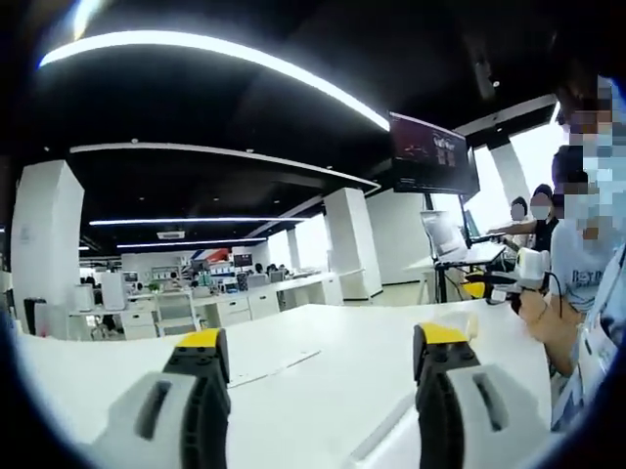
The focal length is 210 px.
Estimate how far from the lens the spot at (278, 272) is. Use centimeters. Somewhere near 499.6 centimeters.
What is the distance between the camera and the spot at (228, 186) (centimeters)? 360.2 centimeters.
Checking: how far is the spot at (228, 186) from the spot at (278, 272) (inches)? Estimated: 95.7 inches.
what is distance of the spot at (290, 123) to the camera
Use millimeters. 2582 millimeters from the camera.
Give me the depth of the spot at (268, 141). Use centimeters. I'd estimate 283.7 centimeters.
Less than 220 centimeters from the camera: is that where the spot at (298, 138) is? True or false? false
